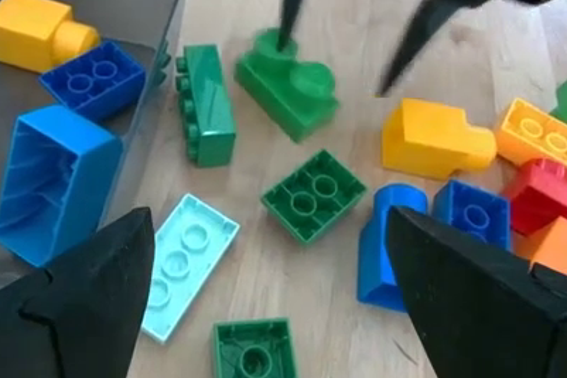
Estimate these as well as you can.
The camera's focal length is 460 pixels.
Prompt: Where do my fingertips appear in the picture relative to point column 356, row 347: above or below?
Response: above

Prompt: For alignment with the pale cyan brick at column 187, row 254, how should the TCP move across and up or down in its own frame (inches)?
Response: left 1.1, then down 2.7

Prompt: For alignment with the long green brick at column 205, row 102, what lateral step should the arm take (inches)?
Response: left 0.8

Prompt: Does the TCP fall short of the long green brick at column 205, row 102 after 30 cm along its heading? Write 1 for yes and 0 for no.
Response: 0

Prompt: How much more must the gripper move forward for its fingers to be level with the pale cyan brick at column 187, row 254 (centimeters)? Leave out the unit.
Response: 8.9

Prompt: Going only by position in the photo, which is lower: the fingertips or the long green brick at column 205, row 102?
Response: the fingertips

